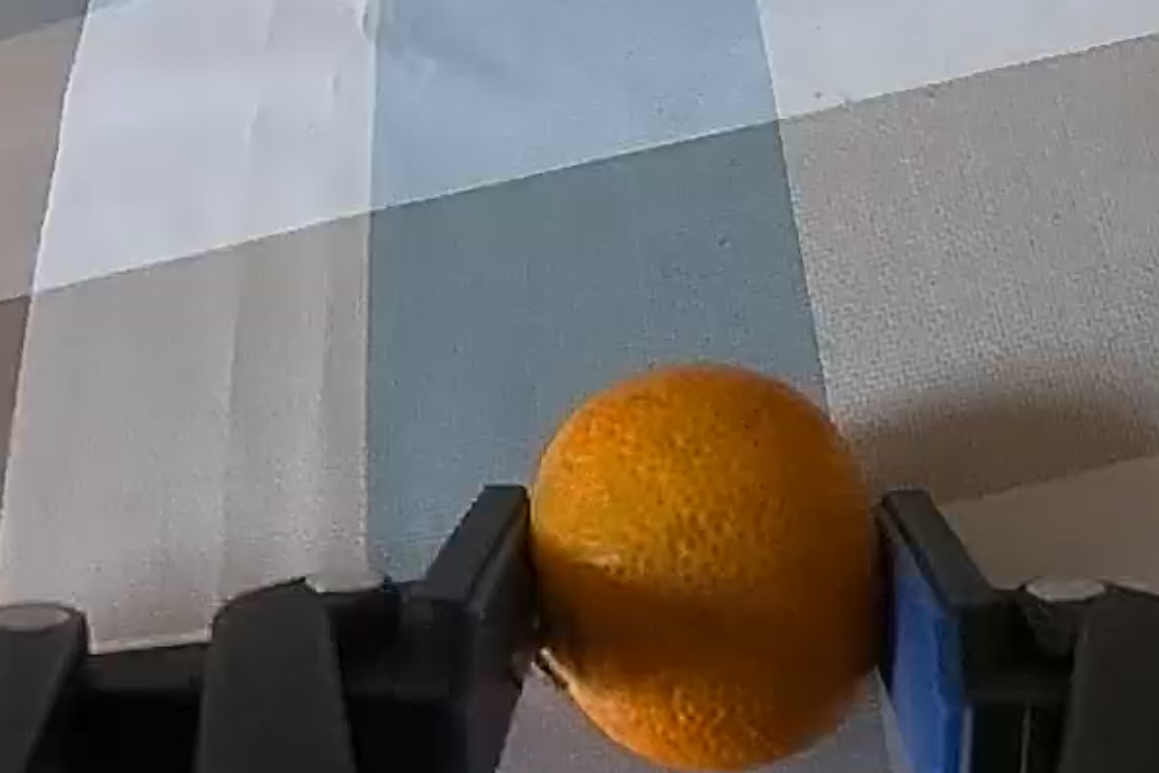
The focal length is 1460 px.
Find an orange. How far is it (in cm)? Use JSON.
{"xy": [696, 507], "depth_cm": 12.1}
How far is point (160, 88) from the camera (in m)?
0.24
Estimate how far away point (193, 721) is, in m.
0.09
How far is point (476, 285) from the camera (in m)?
0.20
